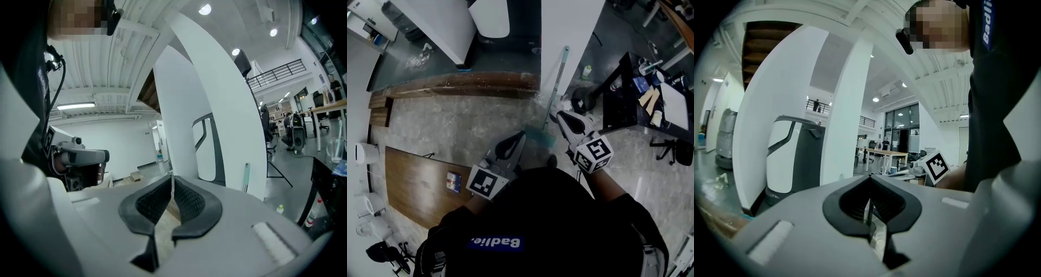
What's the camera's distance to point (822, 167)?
The camera is separated from point (822, 167) by 466 millimeters.

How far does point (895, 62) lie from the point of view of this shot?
The depth at point (895, 62) is 1090 millimeters.

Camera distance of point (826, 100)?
Point (826, 100) sits 5496 millimeters from the camera.

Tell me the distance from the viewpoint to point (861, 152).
Along the camera's viewing axis, point (861, 152) is 5086 millimeters out.

